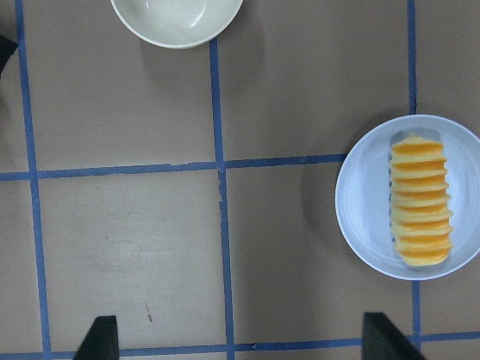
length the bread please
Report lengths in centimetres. 15.3
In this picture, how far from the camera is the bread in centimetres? 45.7
